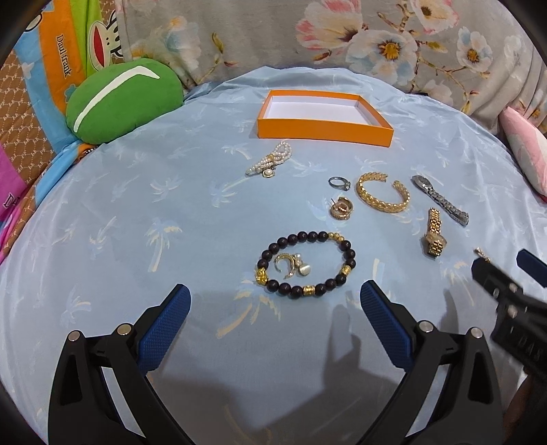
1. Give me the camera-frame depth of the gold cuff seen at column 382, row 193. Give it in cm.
20.1 cm
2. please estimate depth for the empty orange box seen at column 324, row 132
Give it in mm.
276 mm
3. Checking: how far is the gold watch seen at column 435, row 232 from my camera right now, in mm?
156 mm
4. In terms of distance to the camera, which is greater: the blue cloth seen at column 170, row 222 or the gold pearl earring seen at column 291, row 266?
The blue cloth
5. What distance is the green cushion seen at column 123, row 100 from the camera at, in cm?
36.0 cm
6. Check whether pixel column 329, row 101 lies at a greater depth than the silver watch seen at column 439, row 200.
Yes
